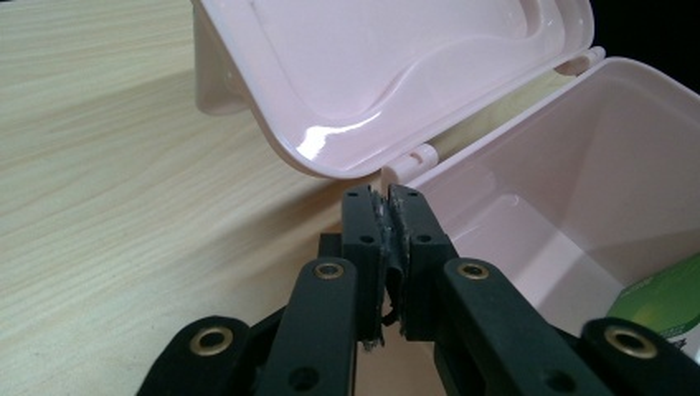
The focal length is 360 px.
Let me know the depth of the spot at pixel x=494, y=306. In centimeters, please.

Its depth is about 6.3 cm.

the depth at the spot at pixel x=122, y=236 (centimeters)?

Somewhere near 21.9 cm.

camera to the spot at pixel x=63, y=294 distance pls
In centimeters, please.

Roughly 19.5 cm from the viewpoint.

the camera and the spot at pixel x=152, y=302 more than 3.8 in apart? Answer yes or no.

Yes.

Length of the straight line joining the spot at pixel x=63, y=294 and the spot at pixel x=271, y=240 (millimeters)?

The distance is about 116 mm.

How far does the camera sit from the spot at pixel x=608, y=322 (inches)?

I'd estimate 2.4 in.

